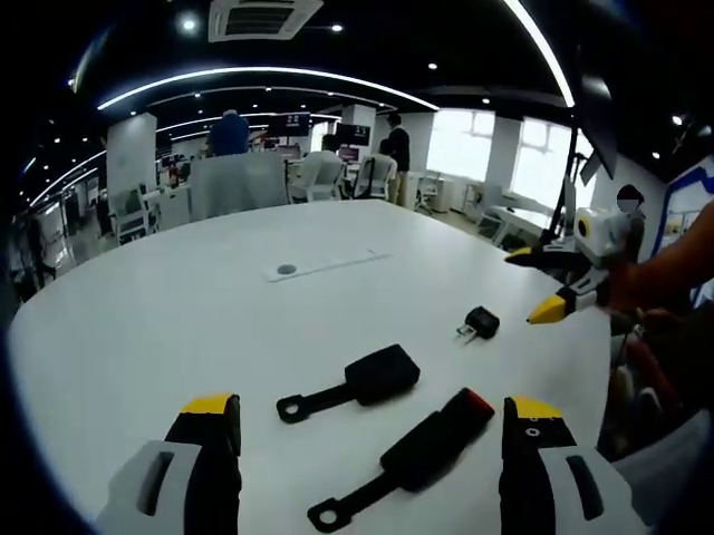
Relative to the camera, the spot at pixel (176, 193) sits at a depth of 82.6 inches.
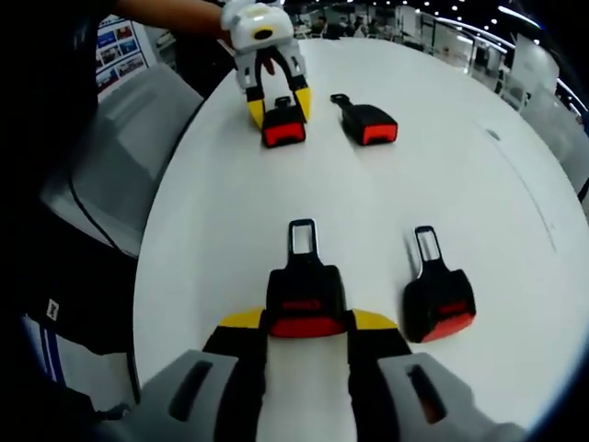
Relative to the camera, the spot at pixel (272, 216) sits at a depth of 6.6 inches.
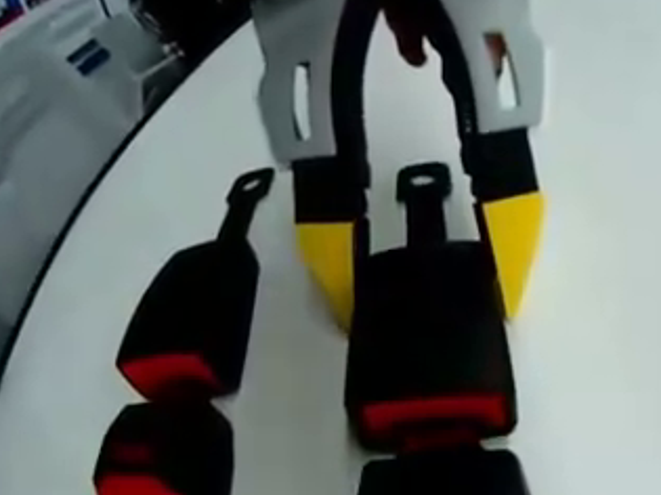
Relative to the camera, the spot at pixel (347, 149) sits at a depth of 5.7 inches.
